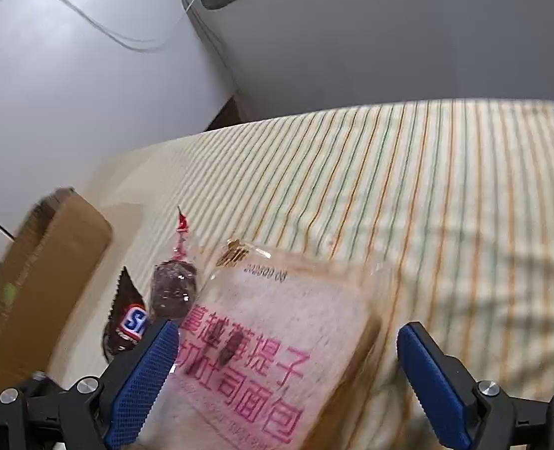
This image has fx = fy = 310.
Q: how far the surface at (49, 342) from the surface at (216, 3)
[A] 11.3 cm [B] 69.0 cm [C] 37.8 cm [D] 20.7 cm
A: B
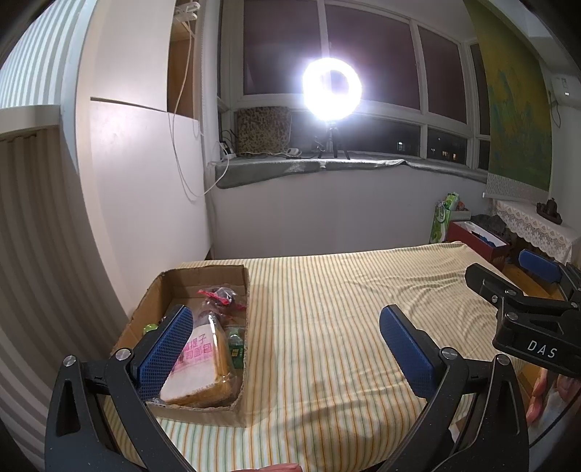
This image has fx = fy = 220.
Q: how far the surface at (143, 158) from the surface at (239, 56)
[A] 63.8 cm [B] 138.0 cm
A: B
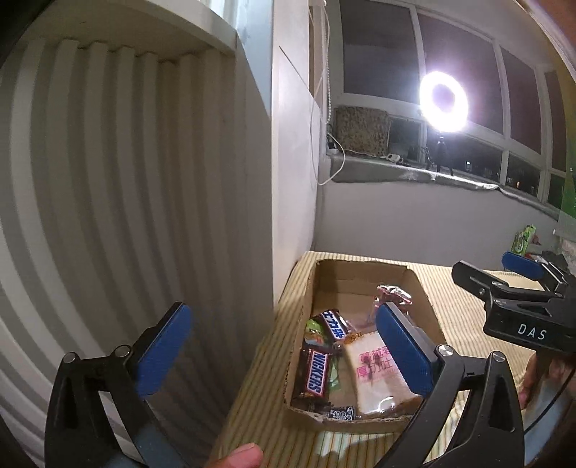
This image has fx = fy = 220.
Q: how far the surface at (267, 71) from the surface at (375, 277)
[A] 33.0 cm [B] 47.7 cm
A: A
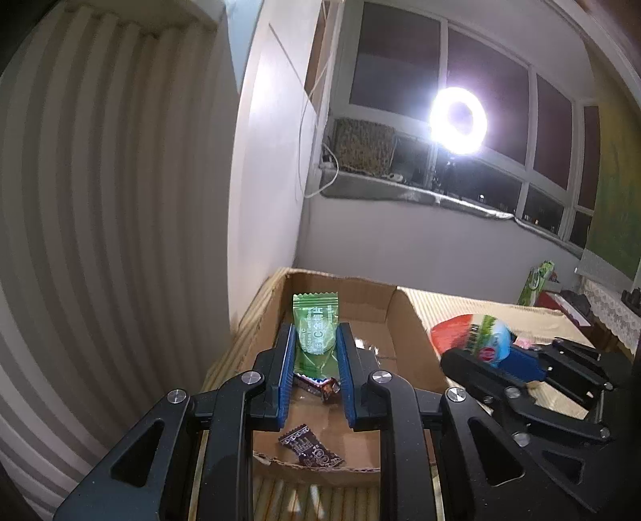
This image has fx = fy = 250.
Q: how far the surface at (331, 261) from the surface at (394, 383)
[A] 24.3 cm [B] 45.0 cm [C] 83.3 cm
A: C
